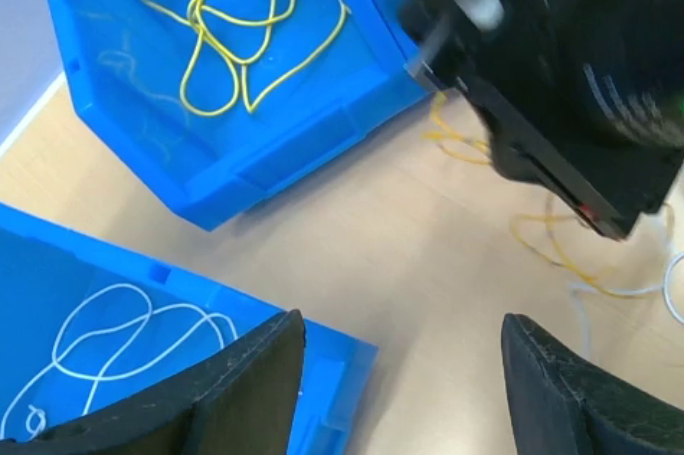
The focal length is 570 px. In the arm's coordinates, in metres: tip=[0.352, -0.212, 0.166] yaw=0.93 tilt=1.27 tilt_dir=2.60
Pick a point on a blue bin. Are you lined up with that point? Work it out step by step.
Blue bin: pixel (30, 268)
Going straight down, the gripper lands at: (505, 394)
Offset right in the image: about -0.269 m
Offset up in the image: about 0.079 m
Image right, in the arm's axes = (cos(yaw), sin(yaw)) = (cos(0.93), sin(0.93)) = (0.598, 0.802)
Image up, in the arm's axes = (-sin(yaw), cos(yaw)) = (-0.802, 0.598)
Move = offset right * image right + offset up * image up = -0.269 * (0.598, 0.802) + 0.079 * (-0.802, 0.598) = (-0.224, -0.168) m
Target = tip + move = (0.352, -0.212) + (-0.224, -0.168) = (0.128, -0.380) m
Length of the move = sqrt((-0.224)^2 + (-0.168)^2) = 0.280 m
Lined up (within 0.02 m)? 0.280 >= 0.02, so no
